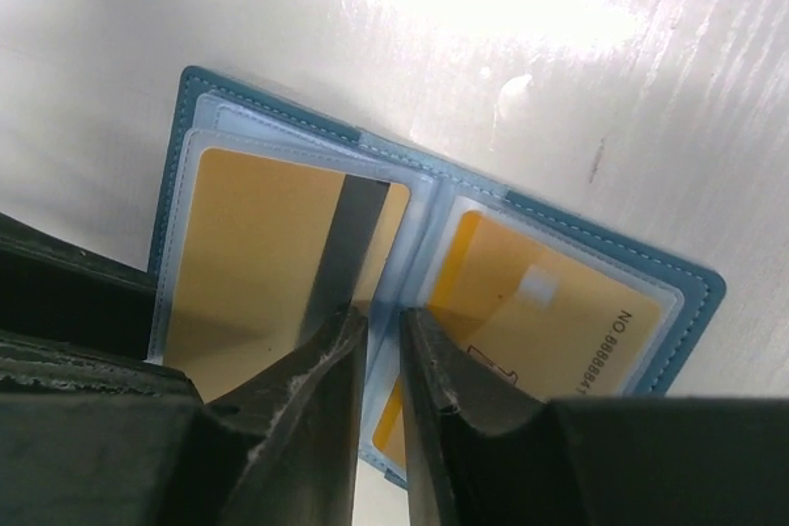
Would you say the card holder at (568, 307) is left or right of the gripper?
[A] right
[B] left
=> A
